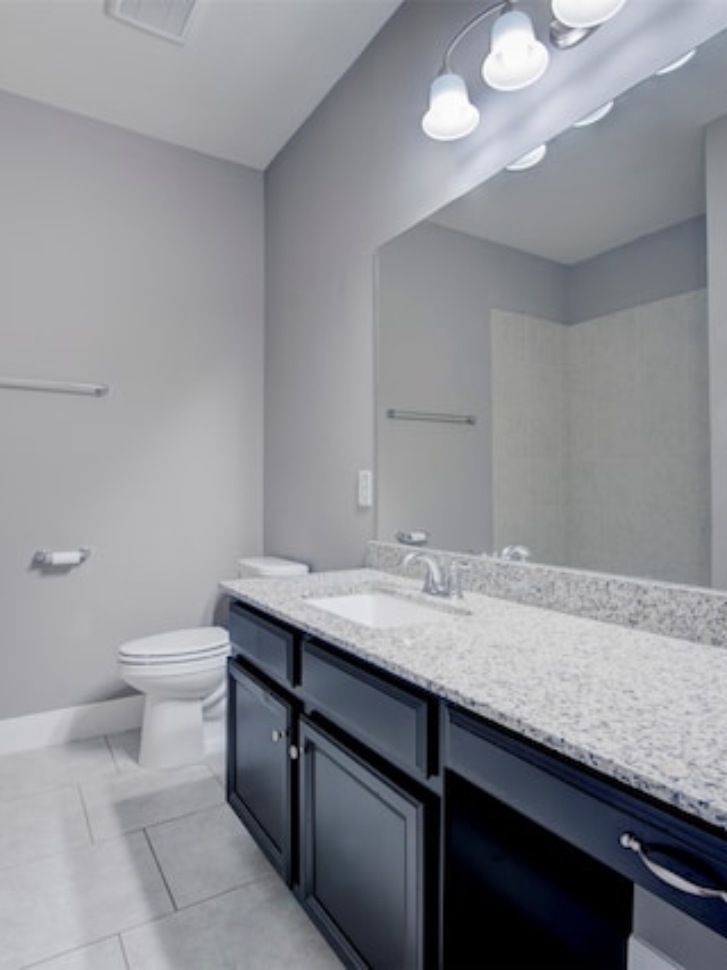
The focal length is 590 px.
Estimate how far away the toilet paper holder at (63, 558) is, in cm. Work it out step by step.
Edges: (30, 561), (88, 558)
Actual size ≈ 23.8 cm
Apparent size = √((88 - 30)² + (561 - 558)²) = 58 px
Distance = focal length · actual size / apparent size = 590 · 23.8 / 58 = 242.1 cm
